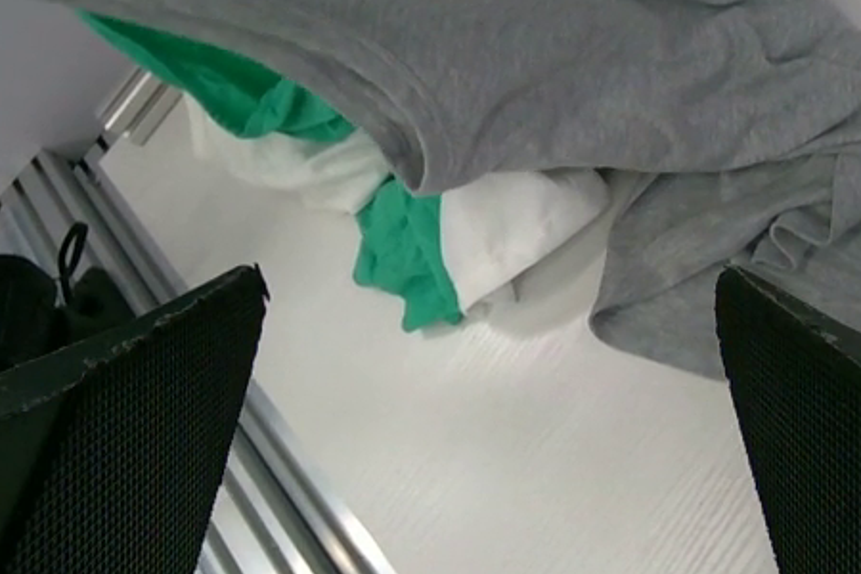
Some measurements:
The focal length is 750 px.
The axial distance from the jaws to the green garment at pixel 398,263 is 182mm.
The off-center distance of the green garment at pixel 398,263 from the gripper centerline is 61mm to the left.
